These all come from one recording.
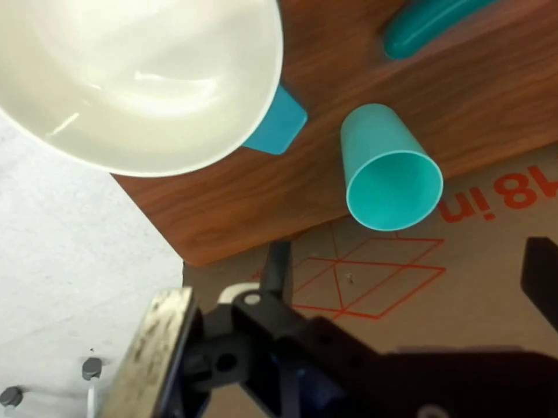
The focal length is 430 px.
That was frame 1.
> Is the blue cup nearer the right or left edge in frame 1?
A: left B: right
B
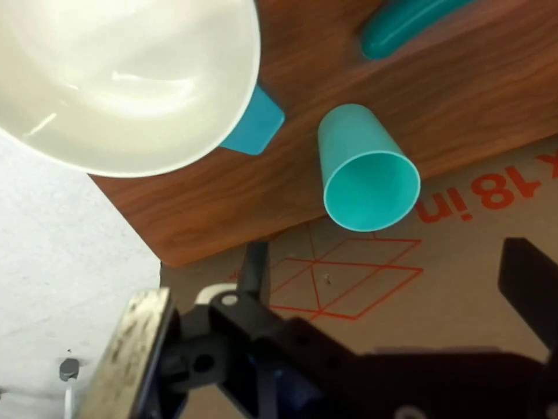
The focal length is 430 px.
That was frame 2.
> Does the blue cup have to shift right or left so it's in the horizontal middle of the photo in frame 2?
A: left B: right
A
